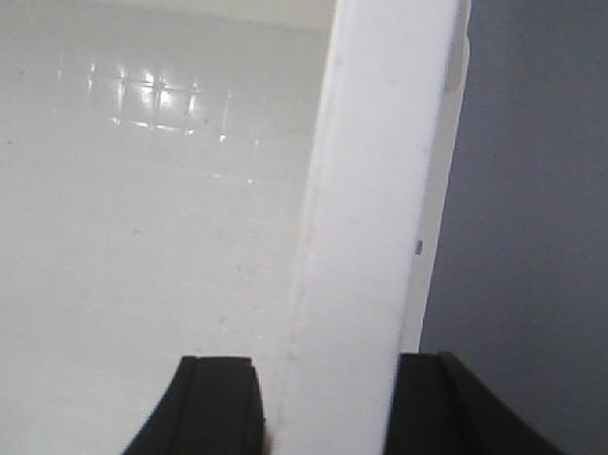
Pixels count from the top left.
Point (x=357, y=440) is at a depth of 8.3 cm.
Seen from the camera, point (x=39, y=124) lies at a depth of 34.3 cm.
The camera is separated from point (x=285, y=58) by 31.0 cm.
Comparing how far point (x=368, y=79) and point (x=105, y=312) are from the camera, the nearer is point (x=368, y=79).
By my estimate, point (x=102, y=294) is 34.0 cm from the camera.
The distance from the camera to point (x=254, y=263) comes out to 32.2 cm.
